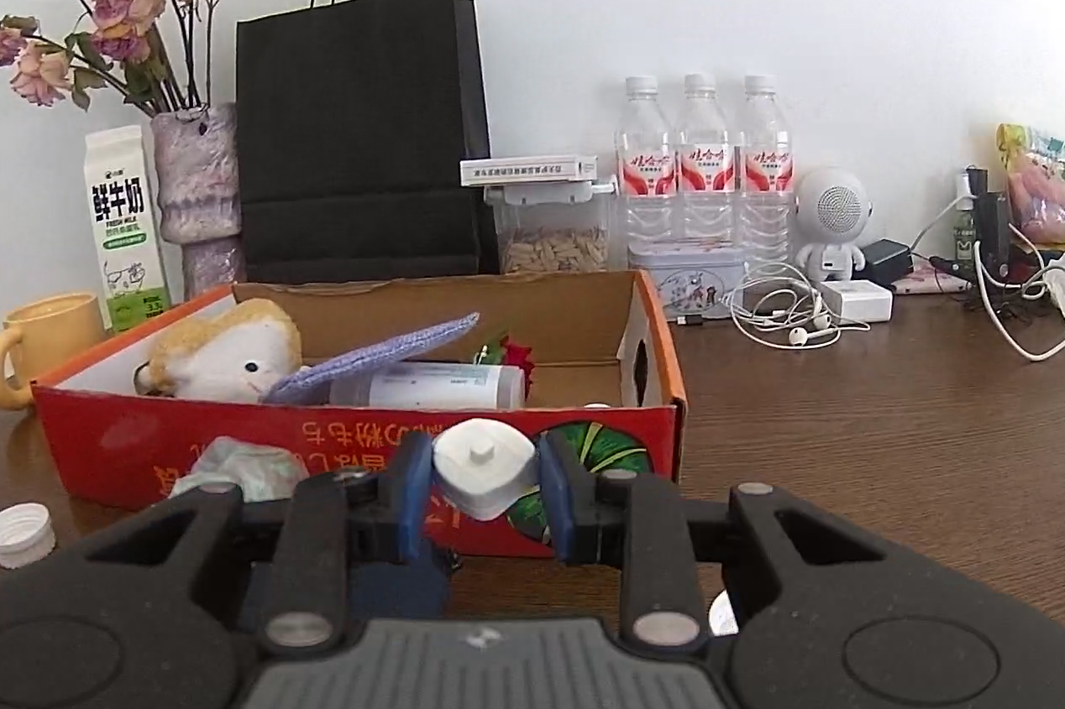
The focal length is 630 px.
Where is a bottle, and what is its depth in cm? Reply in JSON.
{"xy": [435, 386], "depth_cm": 26.4}
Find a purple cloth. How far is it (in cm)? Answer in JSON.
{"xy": [376, 352], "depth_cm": 25.3}
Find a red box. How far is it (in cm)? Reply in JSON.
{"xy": [351, 440], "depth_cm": 23.9}
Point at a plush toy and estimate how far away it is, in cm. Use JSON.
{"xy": [229, 352], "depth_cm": 31.6}
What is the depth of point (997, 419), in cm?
28.8
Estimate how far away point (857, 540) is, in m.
0.069
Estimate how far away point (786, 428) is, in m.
0.331
